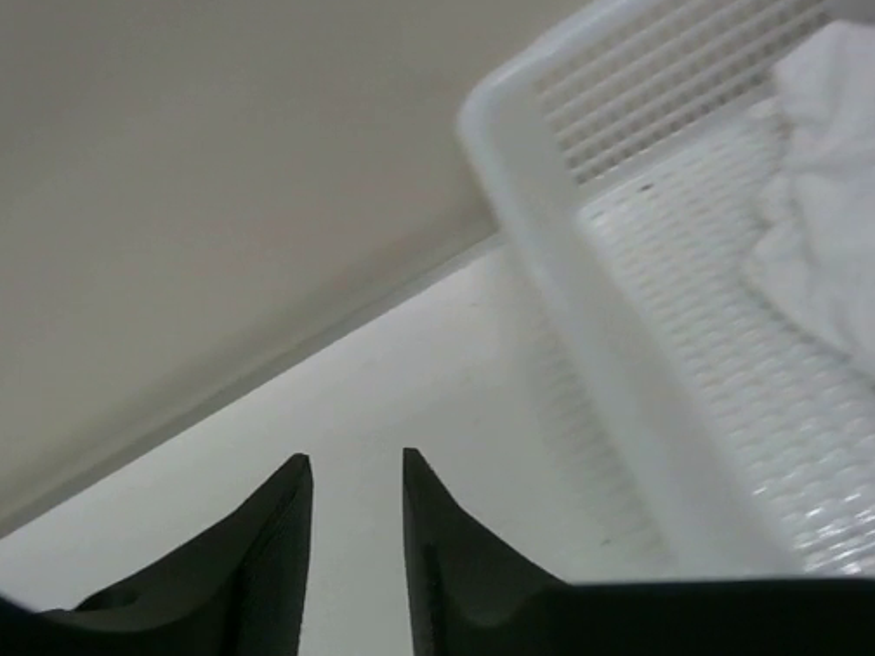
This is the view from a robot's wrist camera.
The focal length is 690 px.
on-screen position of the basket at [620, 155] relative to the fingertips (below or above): Above.
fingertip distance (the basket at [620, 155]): 35.2 centimeters.
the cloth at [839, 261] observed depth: 35.5 centimeters.
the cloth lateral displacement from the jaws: Right 24.9 centimeters.
